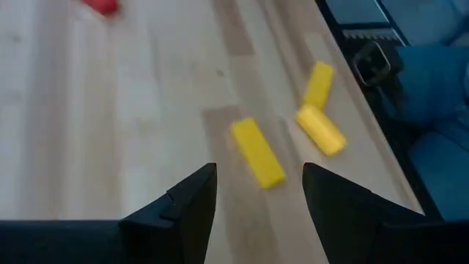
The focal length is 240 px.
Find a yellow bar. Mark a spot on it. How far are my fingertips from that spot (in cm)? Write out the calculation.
Where the fingertips would meet: at (258, 175), depth ~ 11.0 cm
Yellow bar: at (258, 152), depth ~ 24.7 cm
Forward = object depth - fingertip depth = 24.7 - 11.0 = 13.7 cm
Right of the fingertips ~ 1.2 cm
Down from the fingertips ~ 0.0 cm
Distance = sqrt(forward**2 + right**2 + down**2) = sqrt(13.7**2 + 1.2**2 + 0.0**2) = 13.8 cm
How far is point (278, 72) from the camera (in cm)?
31.8
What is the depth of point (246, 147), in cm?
24.7
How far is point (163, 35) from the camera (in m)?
0.30
